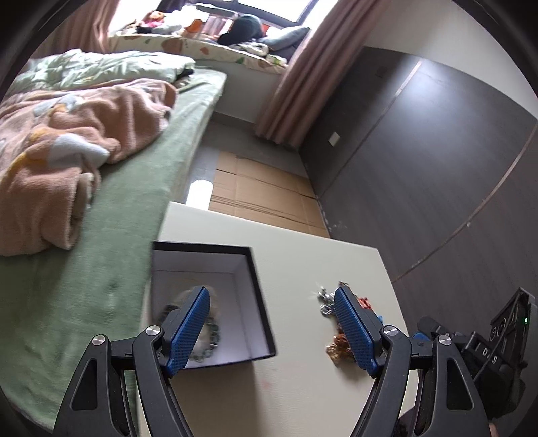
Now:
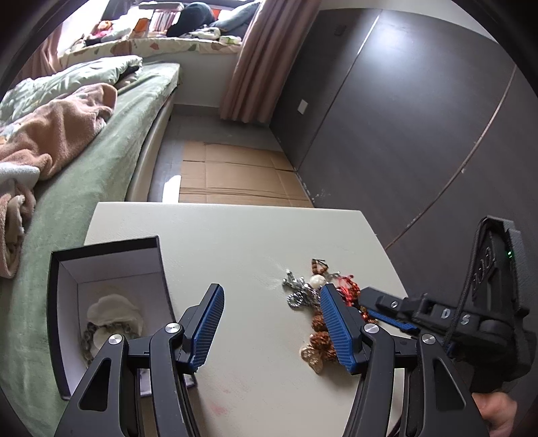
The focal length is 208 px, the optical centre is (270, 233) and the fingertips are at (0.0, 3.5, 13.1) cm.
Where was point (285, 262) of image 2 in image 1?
[320, 280]
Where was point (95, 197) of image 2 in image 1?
[165, 195]
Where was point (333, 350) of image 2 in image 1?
[350, 347]
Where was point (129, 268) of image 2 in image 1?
[209, 266]
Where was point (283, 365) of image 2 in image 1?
[314, 355]
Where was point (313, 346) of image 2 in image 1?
[337, 344]
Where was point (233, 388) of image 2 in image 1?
[279, 368]
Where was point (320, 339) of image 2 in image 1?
[343, 339]
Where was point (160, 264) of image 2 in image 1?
[250, 270]
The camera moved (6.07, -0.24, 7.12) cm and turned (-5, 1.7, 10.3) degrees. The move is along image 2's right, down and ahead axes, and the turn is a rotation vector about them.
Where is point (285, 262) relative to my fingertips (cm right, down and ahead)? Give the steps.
Same point in image 1: (320, 280)
Lens distortion: too large to triangulate
Depth ≈ 24.3 cm
Right of the camera = (x - centre x) × depth / focal length = (285 - 270) × 24.3 / 208 = 1.8 cm
Down from the camera = (y - centre y) × depth / focal length = (262 - 233) × 24.3 / 208 = 3.4 cm
From the fingertips = (right, down, depth) - fingertips = (1.8, 3.4, 24.3) - (0.0, 3.5, 13.1) = (1.8, -0.1, 11.2) cm
Between the fingers? no
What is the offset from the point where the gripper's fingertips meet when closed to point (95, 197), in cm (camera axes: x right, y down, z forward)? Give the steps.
Same point in image 1: (165, 195)
Lens distortion: too large to triangulate
Depth ≈ 20.8 cm
Right of the camera ≈ -24.2 cm
Down from the camera ≈ -5.0 cm
From the fingertips = (right, down, depth) - fingertips = (-24.2, -5.0, 20.8) - (0.0, 3.5, 13.1) = (-24.2, -8.5, 7.7) cm
Between the fingers? no
